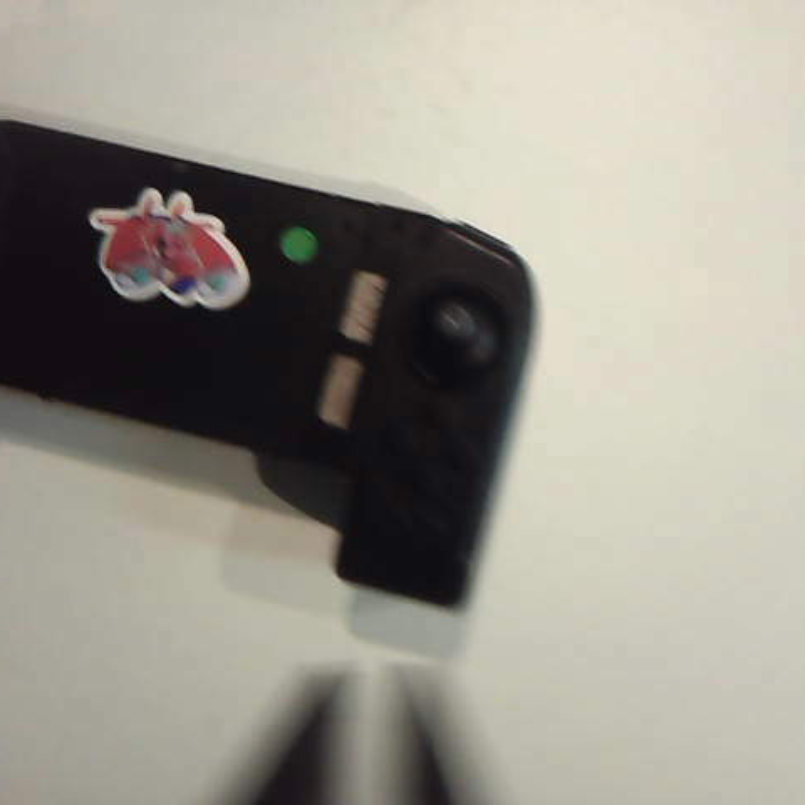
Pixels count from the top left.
Question: Is the red cartoon sticker at 173,250's pixel column index in the image lower than the remote control at 329,331's?
Answer: yes

Question: If the picture were reflected across its vertical centre line, is the red cartoon sticker at 173,250 then to the right or left of the remote control at 329,331?
Answer: right

